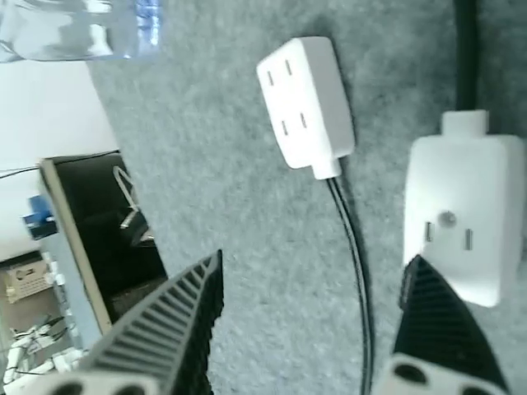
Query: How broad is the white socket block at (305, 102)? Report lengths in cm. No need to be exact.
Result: 3 centimeters
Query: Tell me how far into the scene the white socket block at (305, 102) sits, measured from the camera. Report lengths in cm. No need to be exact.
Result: 15 centimeters
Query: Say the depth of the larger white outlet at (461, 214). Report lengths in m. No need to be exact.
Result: 0.12 meters
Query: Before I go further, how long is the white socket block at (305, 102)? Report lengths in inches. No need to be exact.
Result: 2 inches
